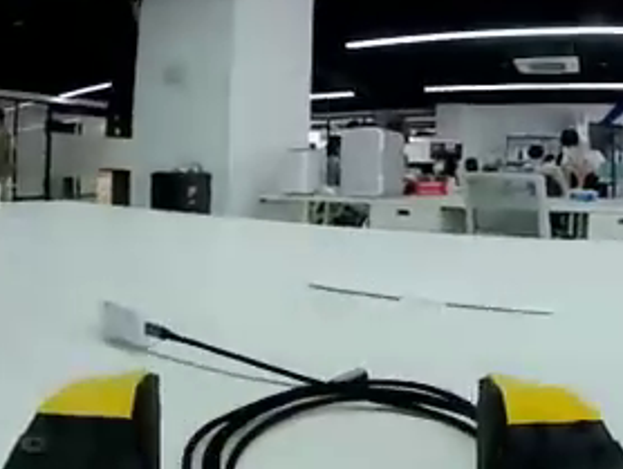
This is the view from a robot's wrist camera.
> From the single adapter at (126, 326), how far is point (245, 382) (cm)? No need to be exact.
approximately 12 cm
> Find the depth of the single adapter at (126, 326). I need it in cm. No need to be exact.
approximately 37 cm
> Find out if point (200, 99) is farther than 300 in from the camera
no
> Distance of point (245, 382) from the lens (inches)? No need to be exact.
approximately 13 in
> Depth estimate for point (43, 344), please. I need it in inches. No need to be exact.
approximately 14 in
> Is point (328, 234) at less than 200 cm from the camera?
yes
